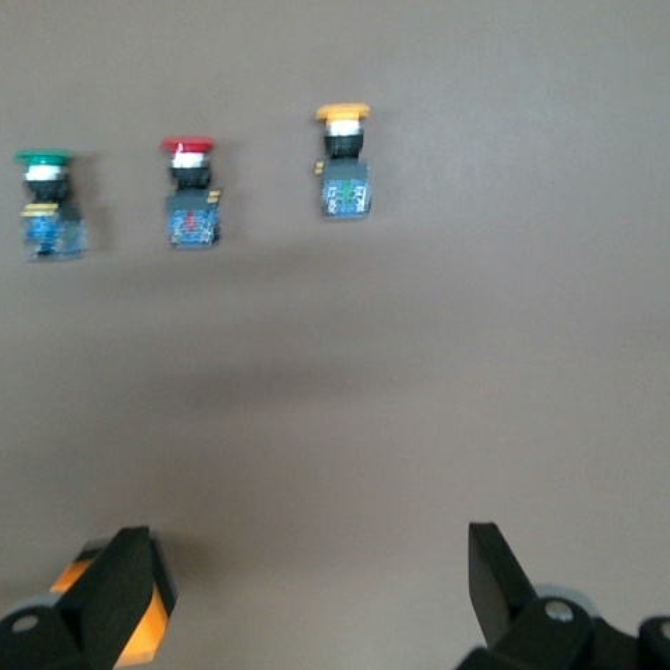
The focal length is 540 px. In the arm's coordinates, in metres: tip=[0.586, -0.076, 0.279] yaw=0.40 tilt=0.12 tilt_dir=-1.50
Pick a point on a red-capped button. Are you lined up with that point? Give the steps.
Red-capped button: at (184, 143)
Where the gripper would land: (342, 328)
Error right in the image ≈ -0.112 m
Error up in the image ≈ 0.145 m
Image right, in the arm's axes = (cos(yaw), sin(yaw)) = (cos(0.40), sin(0.40)) = (0.921, 0.389)
Image up, in the arm's axes = (-sin(yaw), cos(yaw)) = (-0.389, 0.921)
Move = error right · image right + error up · image up = -0.112 · (0.921, 0.389) + 0.145 · (-0.389, 0.921) = (-0.160, 0.090) m
Goal = tip + move = (0.586, -0.076) + (-0.160, 0.090) = (0.426, 0.014) m
Length of the move = √((-0.160)² + 0.090²) = 0.184 m
Lined up (within 0.02 m)? 0.184 ≥ 0.02, so no
